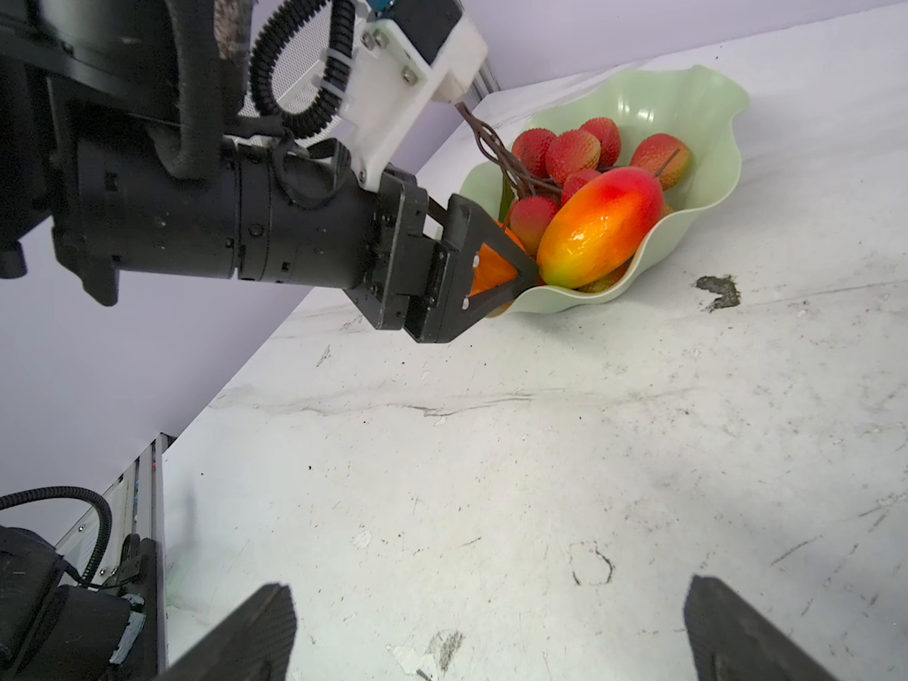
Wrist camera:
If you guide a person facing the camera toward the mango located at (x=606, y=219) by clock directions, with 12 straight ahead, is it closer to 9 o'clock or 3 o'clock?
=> 9 o'clock
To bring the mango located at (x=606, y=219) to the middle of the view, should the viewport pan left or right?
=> right
